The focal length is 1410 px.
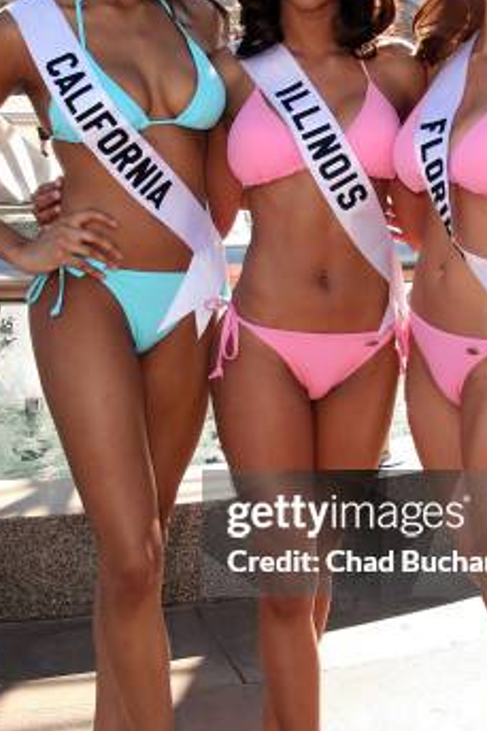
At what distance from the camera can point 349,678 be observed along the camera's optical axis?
10.7ft

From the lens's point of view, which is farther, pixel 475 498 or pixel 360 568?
pixel 360 568

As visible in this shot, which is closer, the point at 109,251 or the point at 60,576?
the point at 109,251

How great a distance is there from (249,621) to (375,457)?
1.03m

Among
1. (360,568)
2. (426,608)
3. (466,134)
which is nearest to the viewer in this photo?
(466,134)

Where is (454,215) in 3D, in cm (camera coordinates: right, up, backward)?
(38, 27, -250)

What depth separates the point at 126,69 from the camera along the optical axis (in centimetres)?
251

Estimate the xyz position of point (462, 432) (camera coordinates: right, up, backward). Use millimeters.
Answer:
(392, -120, -2513)

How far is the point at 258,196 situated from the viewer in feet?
8.56

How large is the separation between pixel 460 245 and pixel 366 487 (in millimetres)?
528

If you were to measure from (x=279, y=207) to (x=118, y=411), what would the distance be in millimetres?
487

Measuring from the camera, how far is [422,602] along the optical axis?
12.1 feet

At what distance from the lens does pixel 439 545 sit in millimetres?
3920

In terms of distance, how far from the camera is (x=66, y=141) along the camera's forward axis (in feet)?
8.29

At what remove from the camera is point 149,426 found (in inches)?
102

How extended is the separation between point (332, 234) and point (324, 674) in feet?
3.88

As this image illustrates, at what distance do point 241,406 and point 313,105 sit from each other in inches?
22.1

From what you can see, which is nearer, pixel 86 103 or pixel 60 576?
pixel 86 103

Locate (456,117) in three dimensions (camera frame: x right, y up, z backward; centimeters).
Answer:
(38, 44, -247)

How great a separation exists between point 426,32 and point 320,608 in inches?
45.0

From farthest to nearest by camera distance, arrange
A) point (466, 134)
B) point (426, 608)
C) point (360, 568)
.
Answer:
point (426, 608), point (360, 568), point (466, 134)

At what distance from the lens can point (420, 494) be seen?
3900mm

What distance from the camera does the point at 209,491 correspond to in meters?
3.67
